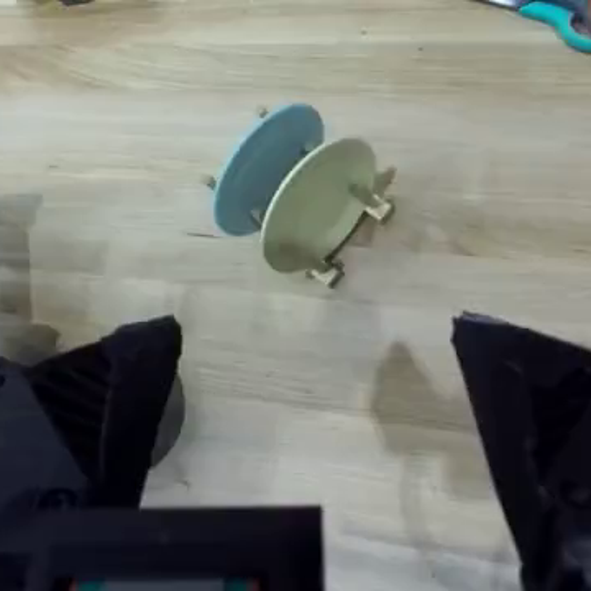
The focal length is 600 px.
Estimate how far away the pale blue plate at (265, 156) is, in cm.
42.2
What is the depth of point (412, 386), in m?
0.469
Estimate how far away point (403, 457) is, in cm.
46.2
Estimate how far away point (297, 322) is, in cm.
50.0
